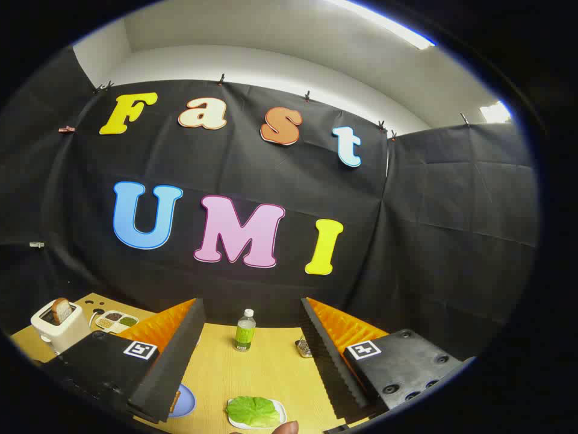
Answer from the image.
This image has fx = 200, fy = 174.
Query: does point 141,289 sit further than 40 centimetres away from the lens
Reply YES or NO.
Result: YES.
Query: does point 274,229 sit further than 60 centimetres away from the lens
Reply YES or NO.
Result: YES.
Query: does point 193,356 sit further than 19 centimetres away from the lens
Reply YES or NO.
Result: YES.
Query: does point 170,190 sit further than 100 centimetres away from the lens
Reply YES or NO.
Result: NO.
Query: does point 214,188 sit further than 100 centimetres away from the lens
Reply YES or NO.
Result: NO.
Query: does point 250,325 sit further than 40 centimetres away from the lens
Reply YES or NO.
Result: YES.
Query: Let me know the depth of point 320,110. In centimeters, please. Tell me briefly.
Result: Roughly 94.6 centimetres from the viewpoint.
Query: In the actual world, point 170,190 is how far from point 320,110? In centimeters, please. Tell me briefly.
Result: Close to 90.7 centimetres.
